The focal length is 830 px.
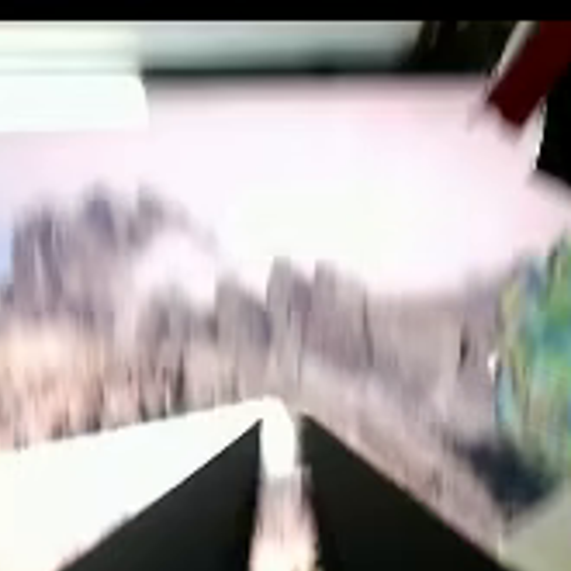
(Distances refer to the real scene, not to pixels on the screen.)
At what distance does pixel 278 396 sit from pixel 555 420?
26.7 centimetres

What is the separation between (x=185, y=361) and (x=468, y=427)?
0.848ft

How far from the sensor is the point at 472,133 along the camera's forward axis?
1133 mm

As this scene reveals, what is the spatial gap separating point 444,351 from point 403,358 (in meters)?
0.050

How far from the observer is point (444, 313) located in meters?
0.842

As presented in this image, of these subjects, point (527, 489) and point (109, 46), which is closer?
point (527, 489)

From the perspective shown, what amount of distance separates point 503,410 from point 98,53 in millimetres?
646

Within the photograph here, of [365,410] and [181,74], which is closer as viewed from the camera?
[365,410]

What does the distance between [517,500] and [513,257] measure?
1.118 ft

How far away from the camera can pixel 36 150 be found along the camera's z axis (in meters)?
0.864

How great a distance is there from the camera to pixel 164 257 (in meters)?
0.806

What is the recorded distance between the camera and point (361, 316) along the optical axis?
2.646 feet

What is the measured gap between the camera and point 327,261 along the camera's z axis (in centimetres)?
86.2

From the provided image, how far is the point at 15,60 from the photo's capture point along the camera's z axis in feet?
3.206

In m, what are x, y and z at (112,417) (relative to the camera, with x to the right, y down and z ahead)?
(-0.135, 0.103, 0.641)

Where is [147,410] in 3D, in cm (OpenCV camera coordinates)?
(-11.2, 10.1, 66.7)

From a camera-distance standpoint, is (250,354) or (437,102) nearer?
(250,354)

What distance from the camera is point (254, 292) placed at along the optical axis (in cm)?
79.8

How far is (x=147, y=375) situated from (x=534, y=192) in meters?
0.607

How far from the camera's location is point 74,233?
803 millimetres

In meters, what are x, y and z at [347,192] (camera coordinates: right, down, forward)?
(0.071, -0.107, 0.965)
